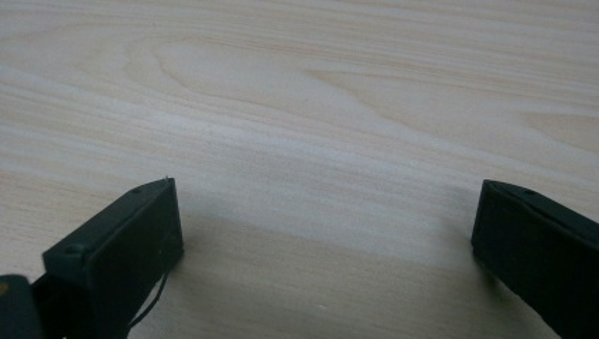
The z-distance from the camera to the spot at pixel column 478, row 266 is 10 cm.
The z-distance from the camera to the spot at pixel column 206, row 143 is 12 cm.
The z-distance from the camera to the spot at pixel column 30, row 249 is 10 cm.
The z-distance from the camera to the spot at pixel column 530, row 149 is 11 cm.
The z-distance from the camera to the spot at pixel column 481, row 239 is 9 cm.
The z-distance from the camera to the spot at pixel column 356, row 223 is 10 cm.
